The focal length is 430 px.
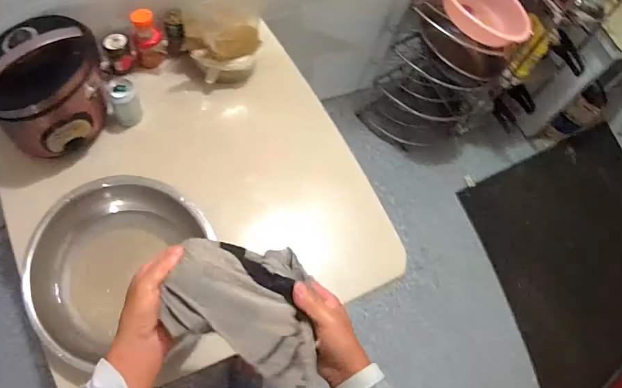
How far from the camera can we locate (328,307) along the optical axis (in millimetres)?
475

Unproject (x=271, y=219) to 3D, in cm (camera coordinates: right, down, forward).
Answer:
(-9.2, 5.9, 98.0)

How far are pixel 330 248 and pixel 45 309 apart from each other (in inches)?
24.70

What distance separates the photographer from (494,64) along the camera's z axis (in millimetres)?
1430

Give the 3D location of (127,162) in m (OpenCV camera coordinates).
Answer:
(-0.396, -0.077, 0.866)

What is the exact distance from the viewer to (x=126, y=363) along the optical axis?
1.269ft

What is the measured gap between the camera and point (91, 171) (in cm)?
84.2

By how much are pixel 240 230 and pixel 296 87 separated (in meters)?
0.373

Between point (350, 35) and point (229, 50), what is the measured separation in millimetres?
712

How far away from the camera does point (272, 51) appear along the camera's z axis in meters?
1.021

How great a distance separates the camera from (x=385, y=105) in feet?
6.045

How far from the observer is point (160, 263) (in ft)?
1.429

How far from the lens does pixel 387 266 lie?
0.969 m

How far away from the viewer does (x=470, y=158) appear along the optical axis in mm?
1830

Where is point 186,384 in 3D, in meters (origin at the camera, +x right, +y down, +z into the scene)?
(-0.441, 0.691, 1.383)

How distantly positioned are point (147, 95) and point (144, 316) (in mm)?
694
